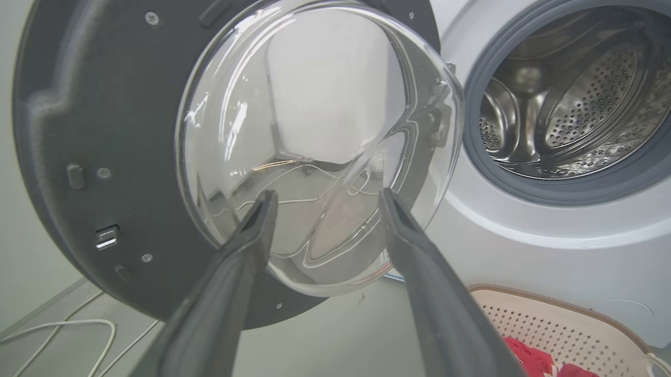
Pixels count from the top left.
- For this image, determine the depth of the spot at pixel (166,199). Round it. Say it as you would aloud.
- twenty-two centimetres
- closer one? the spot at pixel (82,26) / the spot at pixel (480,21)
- the spot at pixel (82,26)
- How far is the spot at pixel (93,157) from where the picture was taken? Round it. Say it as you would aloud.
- nineteen centimetres
